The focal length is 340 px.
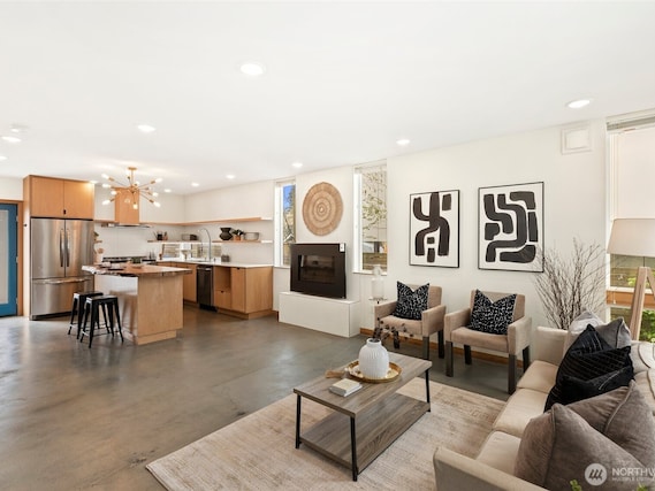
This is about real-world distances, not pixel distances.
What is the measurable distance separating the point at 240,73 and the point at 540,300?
12.4 feet

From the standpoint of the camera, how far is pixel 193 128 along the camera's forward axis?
3.72 meters

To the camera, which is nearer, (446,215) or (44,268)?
(446,215)

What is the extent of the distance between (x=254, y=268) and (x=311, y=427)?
13.8 ft

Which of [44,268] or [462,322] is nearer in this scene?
[462,322]

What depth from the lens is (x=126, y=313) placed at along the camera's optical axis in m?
4.94

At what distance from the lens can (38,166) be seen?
5.35 m

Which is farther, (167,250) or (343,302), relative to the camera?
(167,250)

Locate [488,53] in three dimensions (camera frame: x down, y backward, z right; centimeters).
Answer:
(-128, -229, 107)

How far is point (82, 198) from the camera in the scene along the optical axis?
662cm

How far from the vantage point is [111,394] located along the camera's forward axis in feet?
10.2

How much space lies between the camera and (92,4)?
1766 mm

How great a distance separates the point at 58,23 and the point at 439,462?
291cm

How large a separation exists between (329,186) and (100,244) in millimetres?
5418

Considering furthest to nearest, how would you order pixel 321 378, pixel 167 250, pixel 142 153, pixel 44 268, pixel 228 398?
1. pixel 167 250
2. pixel 44 268
3. pixel 142 153
4. pixel 228 398
5. pixel 321 378

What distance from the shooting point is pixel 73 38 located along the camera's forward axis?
2.06m

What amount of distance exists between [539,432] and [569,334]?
66.9 inches

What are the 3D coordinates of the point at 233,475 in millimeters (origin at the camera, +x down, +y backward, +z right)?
(1395, -2063, -572)

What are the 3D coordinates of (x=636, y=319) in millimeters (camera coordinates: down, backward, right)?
(614, -2887, 2567)

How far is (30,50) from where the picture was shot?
218 cm

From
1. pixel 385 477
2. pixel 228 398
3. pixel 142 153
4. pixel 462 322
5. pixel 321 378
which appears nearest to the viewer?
pixel 385 477

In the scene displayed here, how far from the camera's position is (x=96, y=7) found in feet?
5.87

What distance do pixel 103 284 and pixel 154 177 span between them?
2.14 m
